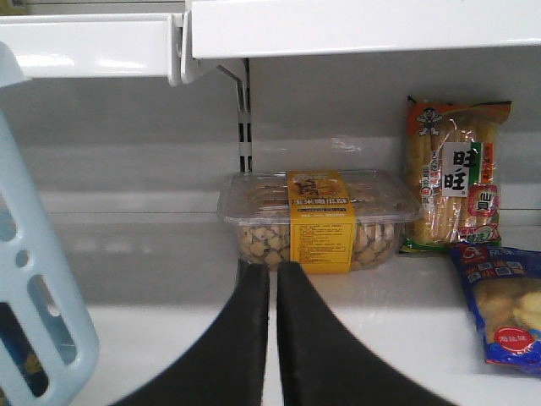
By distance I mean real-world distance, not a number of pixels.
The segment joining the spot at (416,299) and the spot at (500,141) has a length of ten inches.
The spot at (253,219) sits eighteen inches from the camera.
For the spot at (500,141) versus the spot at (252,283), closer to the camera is the spot at (252,283).
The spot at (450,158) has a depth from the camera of twenty-one inches.
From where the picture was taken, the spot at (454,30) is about eight inches away.
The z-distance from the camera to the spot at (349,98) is twenty-two inches.
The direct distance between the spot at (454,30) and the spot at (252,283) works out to seven inches.
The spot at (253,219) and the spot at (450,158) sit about ten inches from each other.
